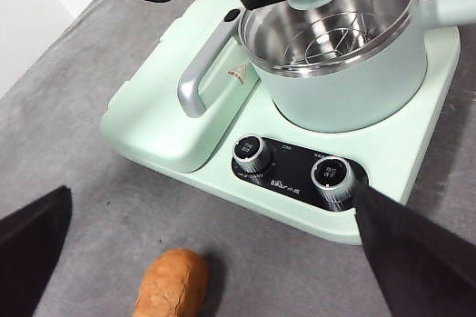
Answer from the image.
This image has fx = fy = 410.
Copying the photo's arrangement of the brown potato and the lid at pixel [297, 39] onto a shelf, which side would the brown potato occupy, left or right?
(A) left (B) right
A
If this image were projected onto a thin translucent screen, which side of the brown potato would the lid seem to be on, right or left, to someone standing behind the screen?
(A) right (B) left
B
